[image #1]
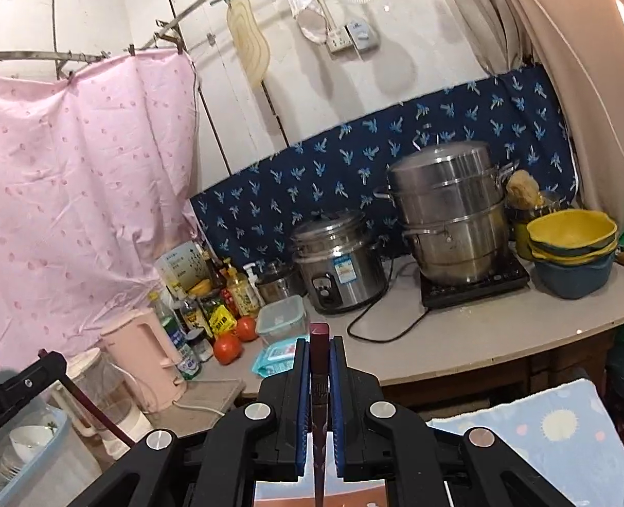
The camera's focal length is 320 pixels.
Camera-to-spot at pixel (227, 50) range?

110.7 centimetres.

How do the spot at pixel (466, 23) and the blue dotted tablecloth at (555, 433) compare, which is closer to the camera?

The blue dotted tablecloth at (555, 433).

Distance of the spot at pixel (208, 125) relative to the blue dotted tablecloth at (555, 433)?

147.9 centimetres.

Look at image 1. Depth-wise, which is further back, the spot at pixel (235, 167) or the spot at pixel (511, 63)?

The spot at pixel (235, 167).

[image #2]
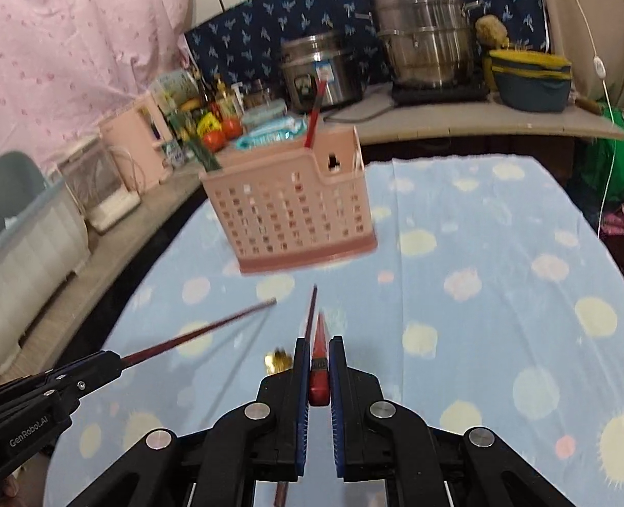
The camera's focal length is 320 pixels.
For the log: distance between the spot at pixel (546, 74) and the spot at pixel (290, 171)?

67.6 centimetres.

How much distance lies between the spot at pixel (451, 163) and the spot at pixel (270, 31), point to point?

98.8 centimetres.

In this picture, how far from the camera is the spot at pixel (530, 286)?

27.3 centimetres.

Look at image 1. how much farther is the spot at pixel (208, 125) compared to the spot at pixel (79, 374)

73.7 centimetres.

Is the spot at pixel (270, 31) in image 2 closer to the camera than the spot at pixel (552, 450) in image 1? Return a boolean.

False

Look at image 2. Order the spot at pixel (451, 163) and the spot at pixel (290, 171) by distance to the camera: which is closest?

The spot at pixel (290, 171).

